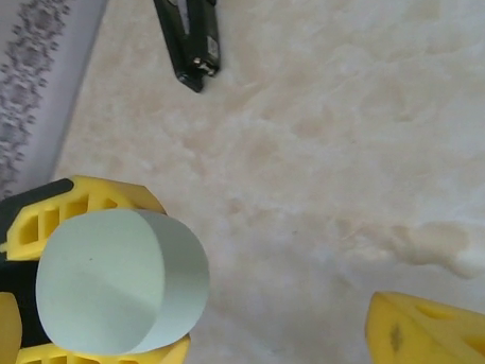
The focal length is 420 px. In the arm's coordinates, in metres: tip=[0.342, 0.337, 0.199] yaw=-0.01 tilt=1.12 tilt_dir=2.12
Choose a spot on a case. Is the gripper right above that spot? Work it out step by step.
Case: pixel (122, 281)
Going straight down, the gripper lands at: (463, 326)
Offset right in the image ≈ -0.023 m
Offset up in the image ≈ 0.009 m
Image right, in the arm's axes = (cos(yaw), sin(yaw)) = (cos(-0.01), sin(-0.01)) = (1.000, -0.010)
Image up, in the arm's axes = (-sin(yaw), cos(yaw)) = (0.010, 1.000)
Move = offset right * image right + offset up * image up = -0.023 * (1.000, -0.010) + 0.009 * (0.010, 1.000) = (-0.023, 0.009) m
New position = tip + move = (0.342, 0.337) + (-0.023, 0.009) = (0.319, 0.346) m
Length of the move = sqrt((-0.023)^2 + 0.009^2) = 0.025 m
Lined up (within 0.02 m)? 0.025 >= 0.02, so no
